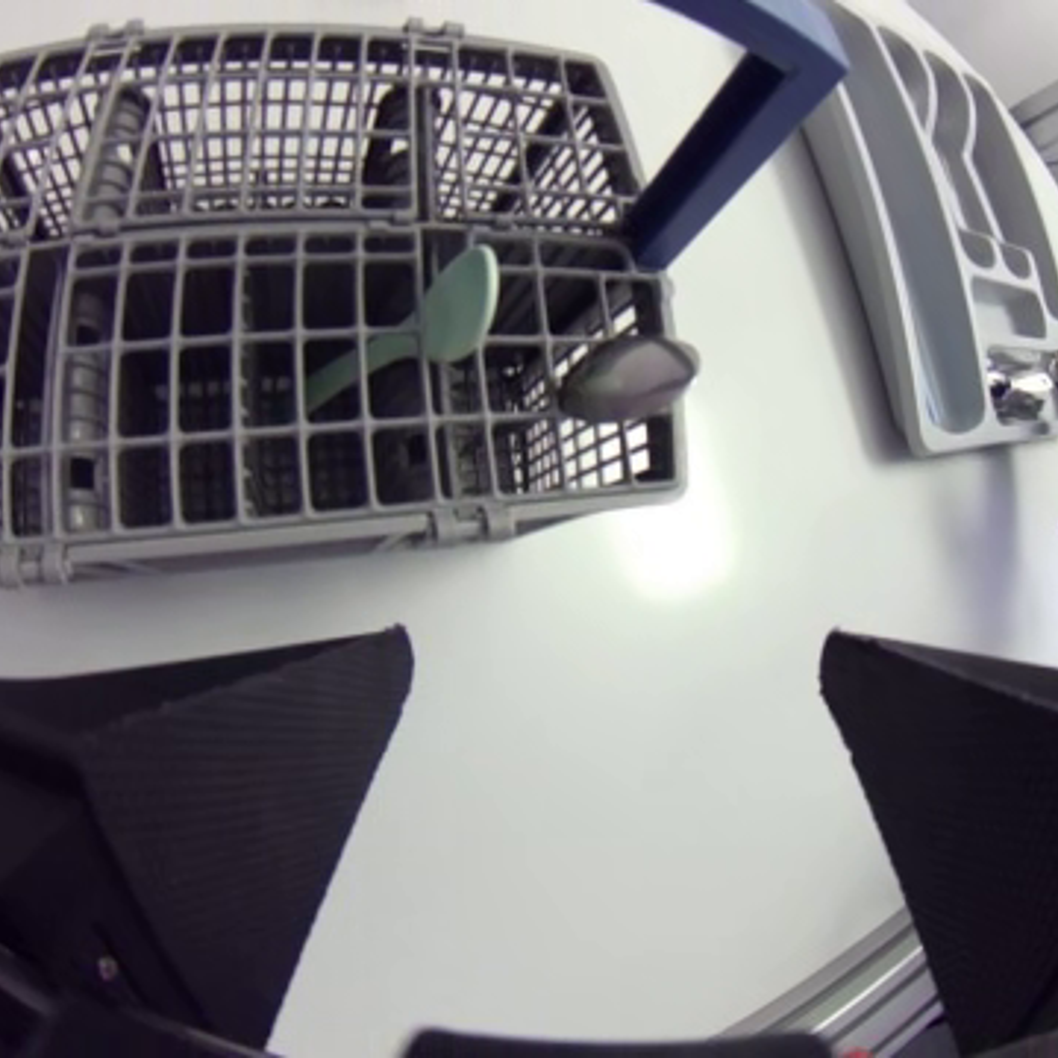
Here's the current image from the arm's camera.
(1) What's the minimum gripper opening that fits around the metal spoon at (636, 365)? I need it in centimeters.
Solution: 2.0 centimeters.
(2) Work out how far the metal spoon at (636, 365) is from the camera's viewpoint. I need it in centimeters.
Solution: 15.1 centimeters.
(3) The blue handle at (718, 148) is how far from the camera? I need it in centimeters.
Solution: 14.0 centimeters.
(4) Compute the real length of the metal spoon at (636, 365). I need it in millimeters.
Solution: 31 millimeters.
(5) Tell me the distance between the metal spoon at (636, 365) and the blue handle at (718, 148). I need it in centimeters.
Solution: 5.6 centimeters.
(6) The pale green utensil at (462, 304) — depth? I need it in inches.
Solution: 5.4 inches.
